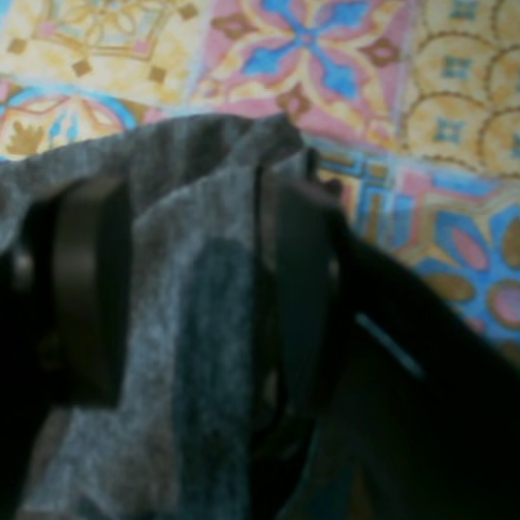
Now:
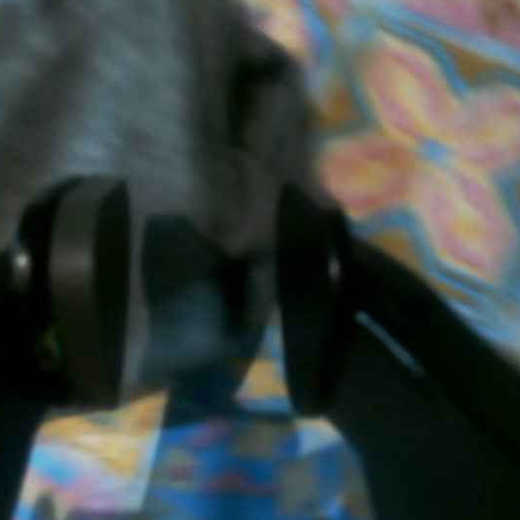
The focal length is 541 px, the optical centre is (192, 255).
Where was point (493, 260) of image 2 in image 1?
hidden
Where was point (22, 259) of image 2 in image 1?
on the gripper
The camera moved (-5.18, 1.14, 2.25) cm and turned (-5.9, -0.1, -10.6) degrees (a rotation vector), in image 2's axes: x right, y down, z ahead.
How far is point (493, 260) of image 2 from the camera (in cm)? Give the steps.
Same point in image 1: hidden, so can't triangulate
Estimated depth ≈ 16.9 cm
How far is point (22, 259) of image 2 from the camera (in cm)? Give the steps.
Same point in image 1: it moves with the camera, so can't triangulate
Estimated depth ≈ 8.7 cm
